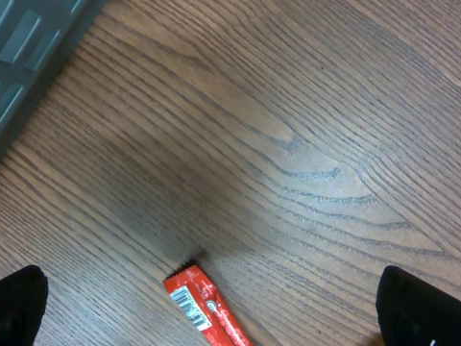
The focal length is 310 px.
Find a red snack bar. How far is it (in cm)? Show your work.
Location: (192, 291)
Opposite edges: (193, 324), (223, 300)
Apparent span = sqrt((223 - 193)**2 + (324 - 300)**2) = 38 px
Actual span ~ 2.7 cm
Distance from the camera = focal length * actual span / apparent span = 310 * 2.7 / 38 = 22.0 cm
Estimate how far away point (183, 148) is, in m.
0.217
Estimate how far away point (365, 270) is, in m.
0.218
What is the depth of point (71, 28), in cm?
19.1
